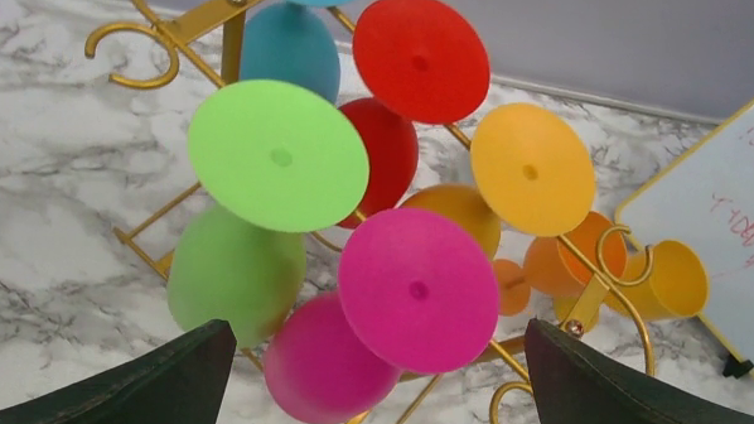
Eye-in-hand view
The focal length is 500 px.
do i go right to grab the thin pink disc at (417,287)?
yes

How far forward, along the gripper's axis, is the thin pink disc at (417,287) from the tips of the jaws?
5.1 centimetres

